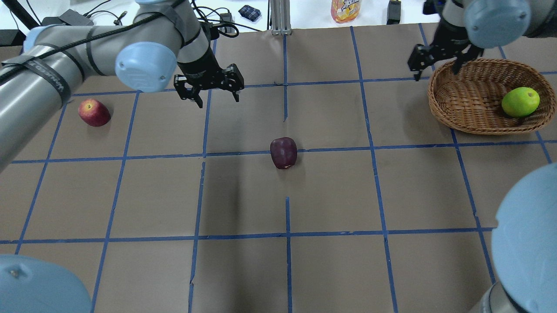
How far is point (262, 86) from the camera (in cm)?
98.6
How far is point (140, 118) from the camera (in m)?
0.957
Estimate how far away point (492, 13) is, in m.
0.425
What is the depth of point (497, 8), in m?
0.422
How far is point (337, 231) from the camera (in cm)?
78.4
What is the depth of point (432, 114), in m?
0.904
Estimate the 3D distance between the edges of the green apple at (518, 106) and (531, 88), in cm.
5.7
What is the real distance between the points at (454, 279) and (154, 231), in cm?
75.6
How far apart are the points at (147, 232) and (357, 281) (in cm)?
55.3
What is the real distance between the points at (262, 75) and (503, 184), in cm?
76.3
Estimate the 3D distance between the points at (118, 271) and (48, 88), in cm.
54.8
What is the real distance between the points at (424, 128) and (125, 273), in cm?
90.7
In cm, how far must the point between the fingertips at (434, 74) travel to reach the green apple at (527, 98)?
29.8
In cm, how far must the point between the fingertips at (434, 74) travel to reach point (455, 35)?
15.7
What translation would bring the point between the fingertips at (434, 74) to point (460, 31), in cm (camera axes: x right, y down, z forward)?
-2.8, -4.4, -15.2
